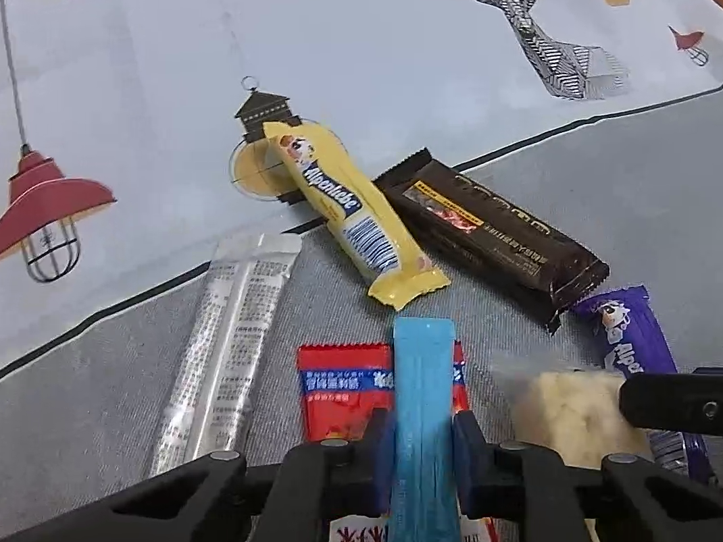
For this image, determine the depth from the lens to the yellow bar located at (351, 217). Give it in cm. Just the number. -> 21.2
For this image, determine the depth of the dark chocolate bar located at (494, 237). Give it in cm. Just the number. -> 22.8
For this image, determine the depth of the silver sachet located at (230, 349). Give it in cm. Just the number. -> 18.1
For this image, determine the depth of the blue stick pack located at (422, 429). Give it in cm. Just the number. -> 15.3
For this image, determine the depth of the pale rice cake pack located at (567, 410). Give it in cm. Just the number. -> 16.1
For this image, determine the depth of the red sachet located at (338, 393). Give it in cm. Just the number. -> 17.6
